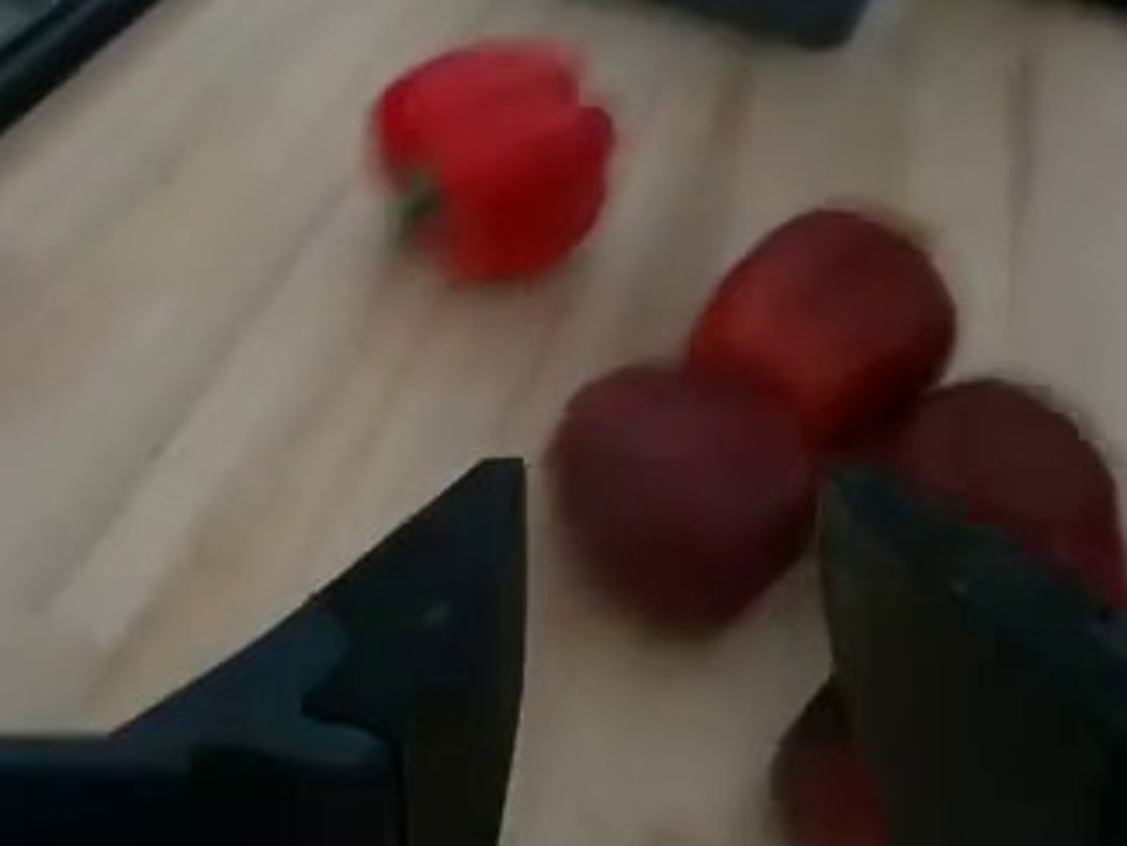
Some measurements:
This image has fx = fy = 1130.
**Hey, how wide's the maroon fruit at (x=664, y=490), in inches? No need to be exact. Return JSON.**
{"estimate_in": 3}

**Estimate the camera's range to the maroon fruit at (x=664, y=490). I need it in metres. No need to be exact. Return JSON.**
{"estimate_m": 0.29}

